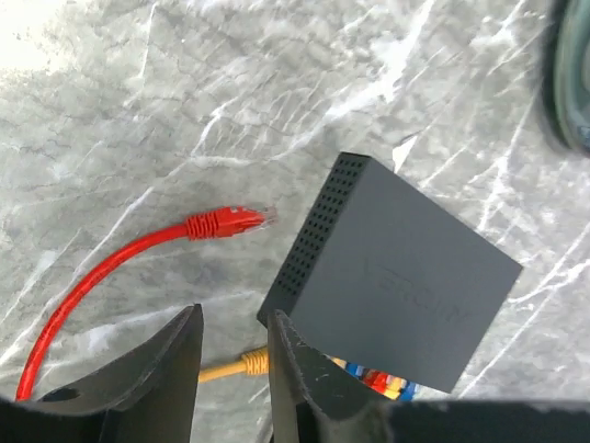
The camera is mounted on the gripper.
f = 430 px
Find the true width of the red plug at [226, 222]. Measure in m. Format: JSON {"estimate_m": 0.013}
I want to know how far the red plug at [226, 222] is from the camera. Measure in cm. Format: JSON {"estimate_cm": 20.4}
